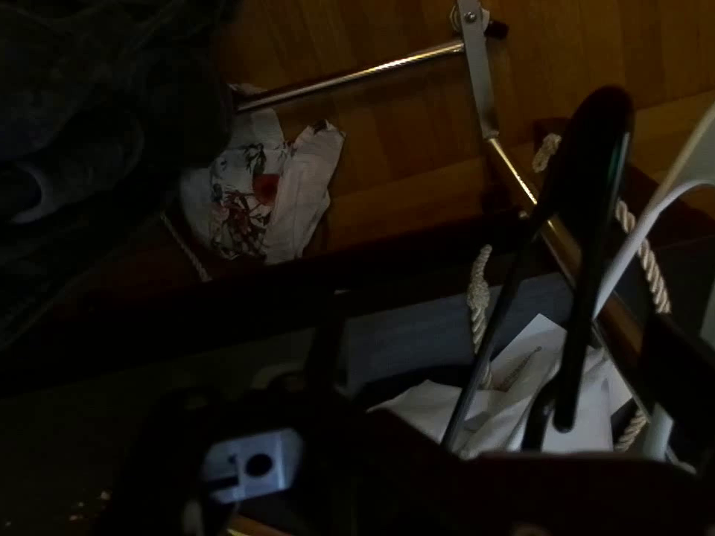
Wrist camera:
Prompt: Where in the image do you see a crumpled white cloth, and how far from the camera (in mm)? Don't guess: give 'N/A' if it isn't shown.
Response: (502, 420), 467 mm

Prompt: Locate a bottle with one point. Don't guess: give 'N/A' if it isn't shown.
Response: N/A

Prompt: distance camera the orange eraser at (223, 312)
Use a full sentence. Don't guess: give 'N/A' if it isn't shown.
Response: N/A

